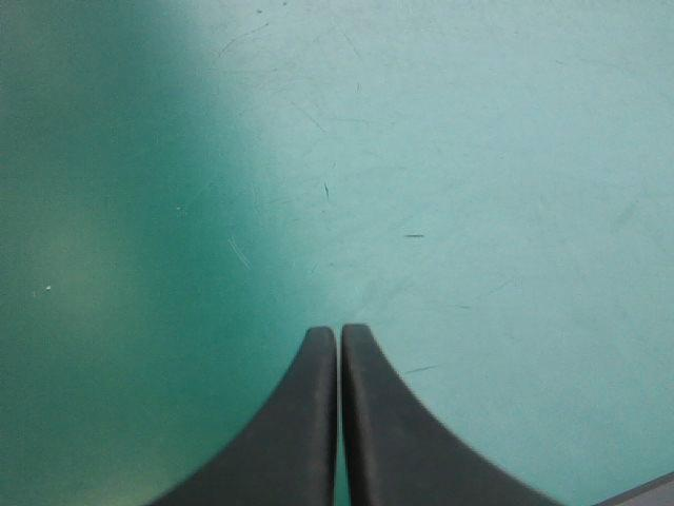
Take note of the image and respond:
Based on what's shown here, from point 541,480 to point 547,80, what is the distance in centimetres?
19.8

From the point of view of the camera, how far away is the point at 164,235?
0.260 metres

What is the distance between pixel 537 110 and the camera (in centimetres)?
27.6

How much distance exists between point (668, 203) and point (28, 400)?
30.2cm

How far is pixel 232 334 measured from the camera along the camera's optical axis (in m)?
0.235

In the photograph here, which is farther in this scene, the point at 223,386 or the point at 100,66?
the point at 100,66

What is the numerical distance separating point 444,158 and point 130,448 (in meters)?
0.196

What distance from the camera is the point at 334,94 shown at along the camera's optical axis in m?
0.292

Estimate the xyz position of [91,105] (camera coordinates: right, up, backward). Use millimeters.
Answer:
(-139, 70, -302)

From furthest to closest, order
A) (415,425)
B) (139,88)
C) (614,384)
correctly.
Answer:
1. (139,88)
2. (614,384)
3. (415,425)

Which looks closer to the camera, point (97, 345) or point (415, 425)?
point (415, 425)

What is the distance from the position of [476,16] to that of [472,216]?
13.4cm

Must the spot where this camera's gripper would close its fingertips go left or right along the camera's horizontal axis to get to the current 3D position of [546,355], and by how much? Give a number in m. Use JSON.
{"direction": "right", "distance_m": 0.088}

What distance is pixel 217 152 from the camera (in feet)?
0.920

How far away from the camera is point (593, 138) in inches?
10.44

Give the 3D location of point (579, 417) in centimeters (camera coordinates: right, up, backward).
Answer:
(9.8, -7.6, -20.8)

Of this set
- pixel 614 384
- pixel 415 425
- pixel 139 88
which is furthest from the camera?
pixel 139 88

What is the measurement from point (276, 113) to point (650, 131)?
19.3 centimetres

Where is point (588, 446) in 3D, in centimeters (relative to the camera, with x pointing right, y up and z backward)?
(9.9, -8.5, -20.4)

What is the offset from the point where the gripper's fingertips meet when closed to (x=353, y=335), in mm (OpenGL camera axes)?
(3, 9, 11)

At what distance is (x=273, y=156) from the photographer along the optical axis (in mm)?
276

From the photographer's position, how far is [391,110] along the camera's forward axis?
0.284 meters

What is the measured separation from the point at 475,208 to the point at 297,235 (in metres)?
0.087

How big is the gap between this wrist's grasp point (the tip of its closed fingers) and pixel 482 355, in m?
0.121

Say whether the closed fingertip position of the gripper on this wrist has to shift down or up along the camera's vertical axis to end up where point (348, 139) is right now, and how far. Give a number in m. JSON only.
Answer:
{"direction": "up", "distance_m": 0.078}

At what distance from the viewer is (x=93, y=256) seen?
0.848 feet
